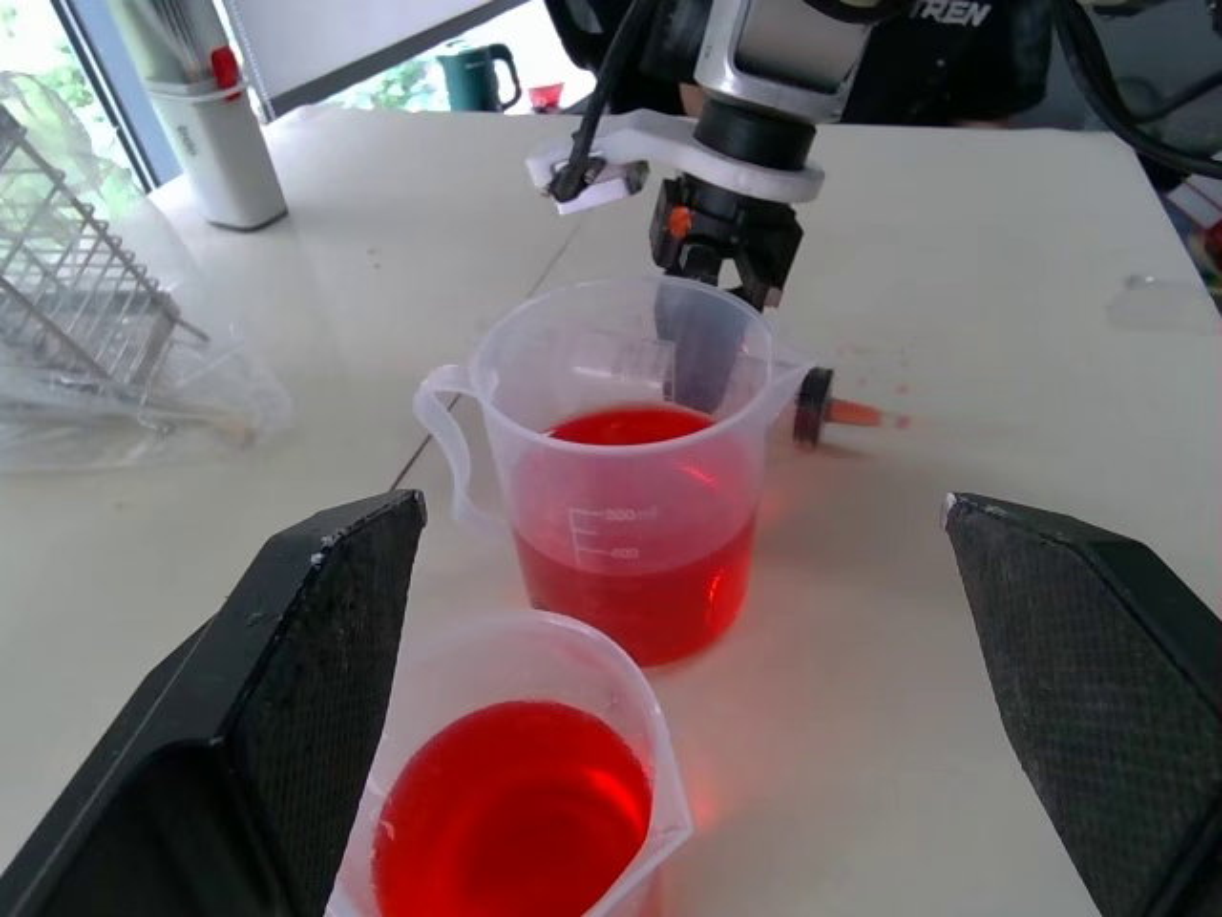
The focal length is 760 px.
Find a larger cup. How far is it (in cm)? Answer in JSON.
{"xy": [634, 535], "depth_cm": 22.4}
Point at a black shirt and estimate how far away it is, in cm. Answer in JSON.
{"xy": [948, 62], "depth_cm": 88.1}
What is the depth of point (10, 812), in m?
0.238
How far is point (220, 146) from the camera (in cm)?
50.8
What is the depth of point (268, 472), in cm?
35.2
